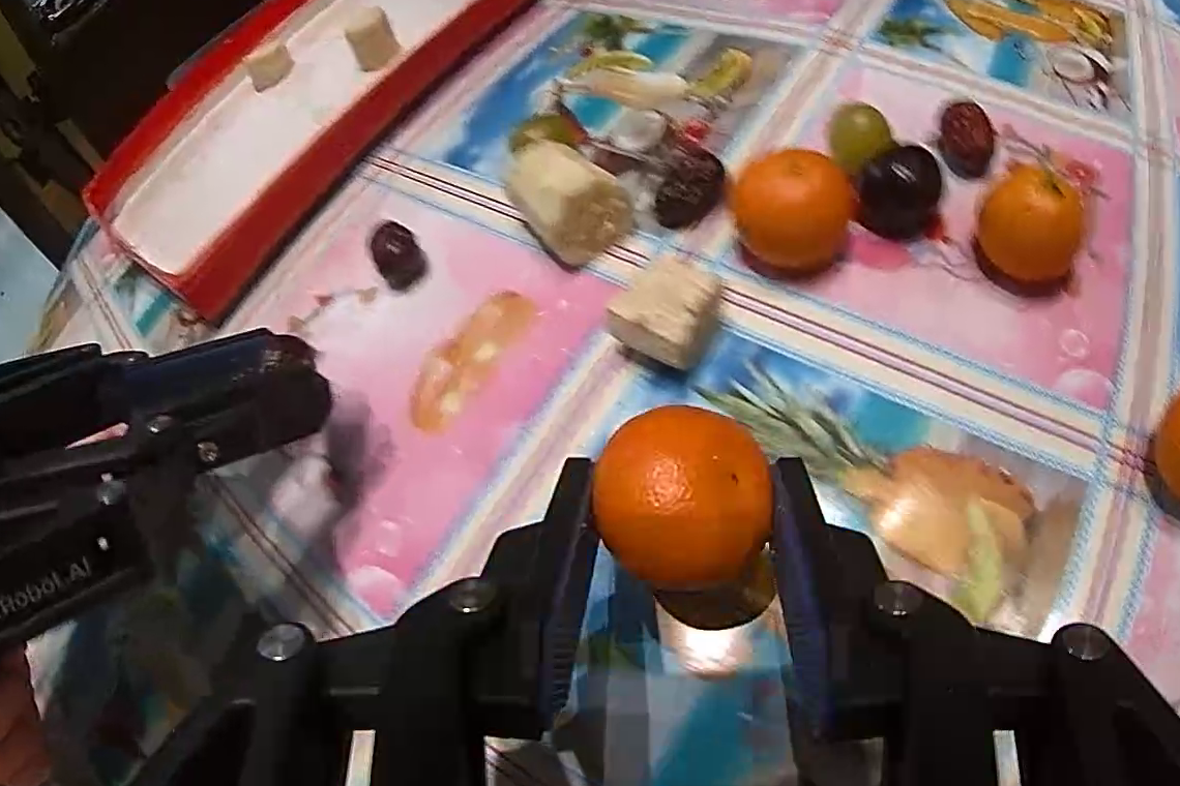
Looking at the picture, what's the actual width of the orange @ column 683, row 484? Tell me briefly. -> Edge to edge, the orange @ column 683, row 484 spans 30 mm.
